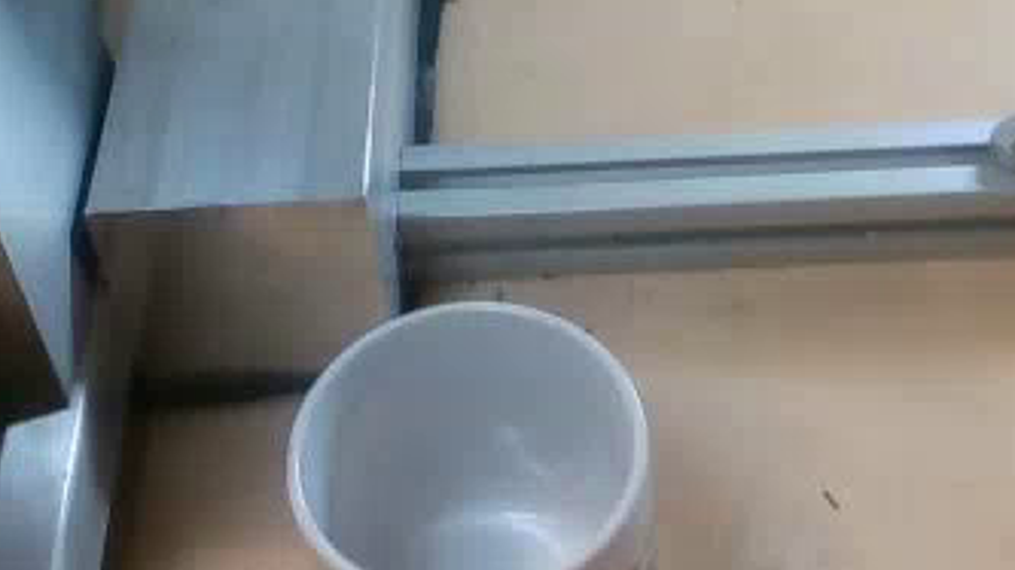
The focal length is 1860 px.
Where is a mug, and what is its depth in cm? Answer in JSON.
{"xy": [477, 477], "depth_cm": 46.6}
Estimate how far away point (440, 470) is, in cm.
46.1
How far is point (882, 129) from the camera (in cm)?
53.9
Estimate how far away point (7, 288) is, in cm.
44.9
